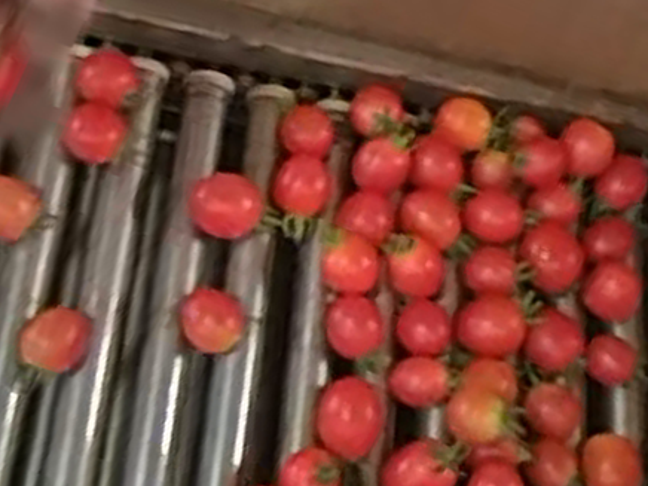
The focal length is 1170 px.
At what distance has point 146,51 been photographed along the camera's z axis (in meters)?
0.572

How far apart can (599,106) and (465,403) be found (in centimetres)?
17.4

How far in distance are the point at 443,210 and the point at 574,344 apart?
0.088 meters

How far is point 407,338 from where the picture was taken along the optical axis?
1.762 ft

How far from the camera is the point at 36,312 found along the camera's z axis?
1.691 feet

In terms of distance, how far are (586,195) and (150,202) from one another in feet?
0.697

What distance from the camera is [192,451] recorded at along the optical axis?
51.5cm

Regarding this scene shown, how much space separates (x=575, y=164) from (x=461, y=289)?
0.279 feet

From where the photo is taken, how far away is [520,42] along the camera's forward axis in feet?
1.742

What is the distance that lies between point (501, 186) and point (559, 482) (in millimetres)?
142

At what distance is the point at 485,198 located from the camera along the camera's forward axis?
563 millimetres

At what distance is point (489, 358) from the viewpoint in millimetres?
538

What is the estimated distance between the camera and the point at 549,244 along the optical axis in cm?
56.0

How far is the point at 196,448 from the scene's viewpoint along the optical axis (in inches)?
20.26

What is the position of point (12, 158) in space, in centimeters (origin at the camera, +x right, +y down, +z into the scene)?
(-13.4, -3.8, 52.8)

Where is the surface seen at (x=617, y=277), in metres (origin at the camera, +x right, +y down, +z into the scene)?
(0.143, 0.017, 0.558)

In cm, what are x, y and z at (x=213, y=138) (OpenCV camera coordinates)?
(-5.1, -4.9, 55.7)
